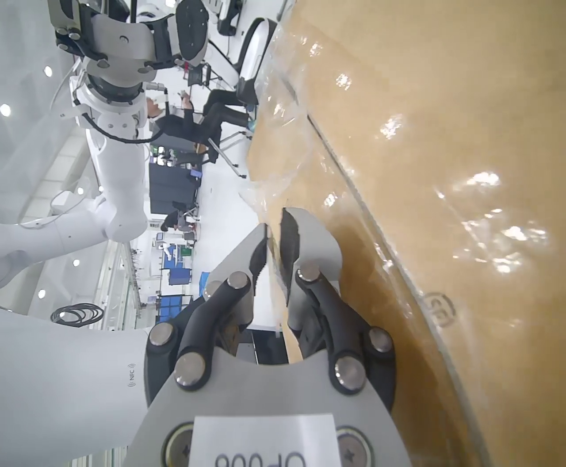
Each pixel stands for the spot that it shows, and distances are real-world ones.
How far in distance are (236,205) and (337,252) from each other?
2.764 m

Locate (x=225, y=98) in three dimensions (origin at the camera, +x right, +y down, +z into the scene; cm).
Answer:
(-50.5, -124.2, 205.9)

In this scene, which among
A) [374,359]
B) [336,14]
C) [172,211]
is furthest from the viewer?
[172,211]

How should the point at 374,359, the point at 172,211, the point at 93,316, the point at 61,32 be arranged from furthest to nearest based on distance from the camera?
the point at 172,211, the point at 93,316, the point at 61,32, the point at 374,359

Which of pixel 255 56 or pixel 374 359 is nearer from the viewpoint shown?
pixel 374 359

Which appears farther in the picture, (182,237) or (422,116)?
(182,237)

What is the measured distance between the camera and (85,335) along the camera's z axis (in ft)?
1.242

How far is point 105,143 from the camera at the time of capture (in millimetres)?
323

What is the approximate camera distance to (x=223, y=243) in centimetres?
311.1

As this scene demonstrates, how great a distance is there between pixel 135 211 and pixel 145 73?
1.112ft

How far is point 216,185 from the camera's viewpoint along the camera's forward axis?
3708mm

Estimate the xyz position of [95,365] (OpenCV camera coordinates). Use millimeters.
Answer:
(-320, 252, 346)

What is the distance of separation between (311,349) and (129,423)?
488 mm

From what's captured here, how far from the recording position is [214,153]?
228.7 cm

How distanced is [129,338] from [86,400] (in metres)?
0.120

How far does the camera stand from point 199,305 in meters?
0.079

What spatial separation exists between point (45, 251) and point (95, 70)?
0.422 metres

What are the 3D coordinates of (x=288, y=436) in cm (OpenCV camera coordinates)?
(0.3, 4.7, 4.4)

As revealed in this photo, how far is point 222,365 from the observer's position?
0.058m

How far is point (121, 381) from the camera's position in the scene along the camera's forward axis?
35.2 cm

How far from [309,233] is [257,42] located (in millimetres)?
2029

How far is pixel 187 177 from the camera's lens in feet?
14.036

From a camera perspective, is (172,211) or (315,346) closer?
(315,346)
